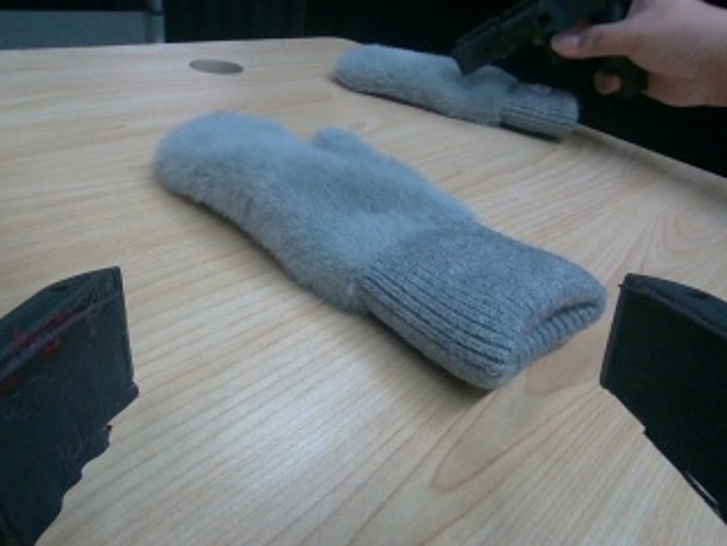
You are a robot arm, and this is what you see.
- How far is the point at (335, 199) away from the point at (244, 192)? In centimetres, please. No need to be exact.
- 4 cm
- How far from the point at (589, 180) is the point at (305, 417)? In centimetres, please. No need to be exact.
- 31 cm
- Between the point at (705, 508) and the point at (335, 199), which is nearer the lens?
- the point at (705, 508)
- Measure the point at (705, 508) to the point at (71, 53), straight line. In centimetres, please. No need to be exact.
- 52 cm
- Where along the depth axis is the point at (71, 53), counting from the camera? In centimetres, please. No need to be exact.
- 42 cm
